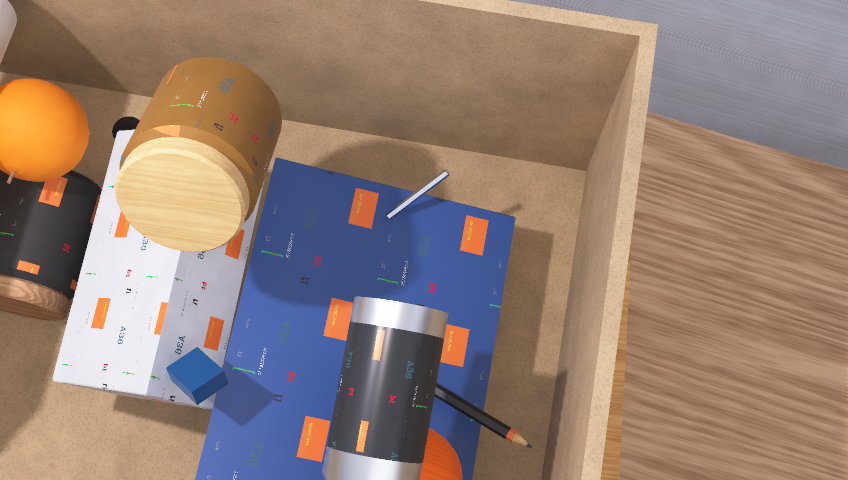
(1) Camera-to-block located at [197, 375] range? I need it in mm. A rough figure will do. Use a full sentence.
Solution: The depth of the block located at [197, 375] is 627 millimetres.
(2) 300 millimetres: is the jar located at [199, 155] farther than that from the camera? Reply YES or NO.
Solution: YES
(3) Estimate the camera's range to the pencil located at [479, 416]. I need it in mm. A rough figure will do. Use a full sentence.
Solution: The distance between the camera and the pencil located at [479, 416] comes out to 674 millimetres.
